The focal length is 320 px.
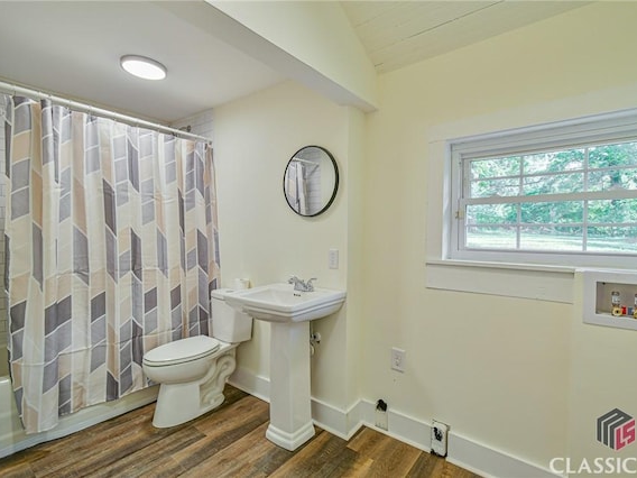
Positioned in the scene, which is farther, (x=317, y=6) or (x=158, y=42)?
(x=158, y=42)

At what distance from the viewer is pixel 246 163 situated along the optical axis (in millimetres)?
2489

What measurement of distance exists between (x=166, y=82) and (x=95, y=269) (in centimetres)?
137

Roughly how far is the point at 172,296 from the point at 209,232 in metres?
0.57

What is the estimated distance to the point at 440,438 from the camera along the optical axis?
5.69 ft

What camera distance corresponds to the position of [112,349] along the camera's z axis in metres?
2.16

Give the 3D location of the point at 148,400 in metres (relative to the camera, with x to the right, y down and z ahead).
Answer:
(-1.23, 1.17, 2.35)

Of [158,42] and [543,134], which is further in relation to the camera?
[158,42]

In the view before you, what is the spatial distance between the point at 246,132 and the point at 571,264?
7.40 ft

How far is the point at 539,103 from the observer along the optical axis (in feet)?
4.76

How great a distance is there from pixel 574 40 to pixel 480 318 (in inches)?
53.5

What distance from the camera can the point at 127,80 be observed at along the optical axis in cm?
227

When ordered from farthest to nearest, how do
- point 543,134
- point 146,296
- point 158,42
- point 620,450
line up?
point 146,296, point 158,42, point 543,134, point 620,450

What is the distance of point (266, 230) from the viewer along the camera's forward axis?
238 cm

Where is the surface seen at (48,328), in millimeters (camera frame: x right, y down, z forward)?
(-1575, 522, 1916)

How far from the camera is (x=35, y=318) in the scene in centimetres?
188

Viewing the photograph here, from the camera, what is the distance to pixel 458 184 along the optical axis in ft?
5.92

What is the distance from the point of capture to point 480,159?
176 cm

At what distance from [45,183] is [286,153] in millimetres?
1425

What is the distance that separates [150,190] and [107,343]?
3.52 feet

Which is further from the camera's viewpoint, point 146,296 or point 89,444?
point 146,296

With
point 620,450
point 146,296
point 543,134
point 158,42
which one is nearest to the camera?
point 620,450

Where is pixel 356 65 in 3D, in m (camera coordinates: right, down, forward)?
(0.21, -0.97, 1.77)
